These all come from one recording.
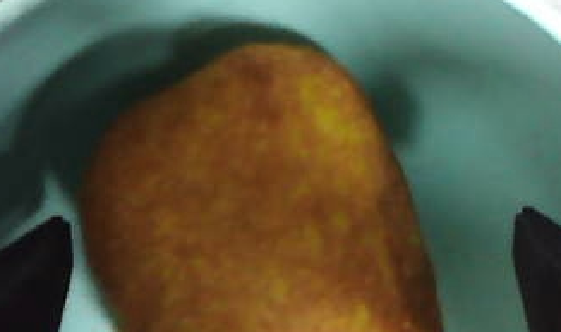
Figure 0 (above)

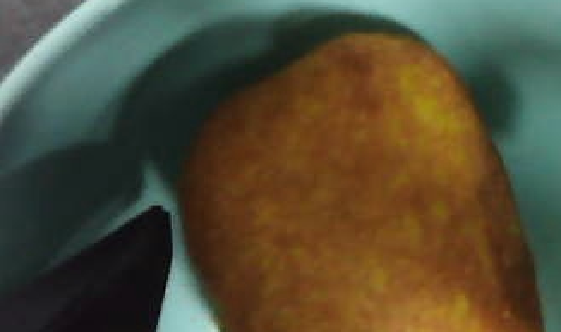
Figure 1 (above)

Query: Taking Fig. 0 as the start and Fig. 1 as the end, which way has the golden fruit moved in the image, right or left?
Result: Right.
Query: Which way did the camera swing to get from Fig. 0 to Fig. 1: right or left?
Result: Left.
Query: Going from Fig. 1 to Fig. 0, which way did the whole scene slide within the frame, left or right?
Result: Left.
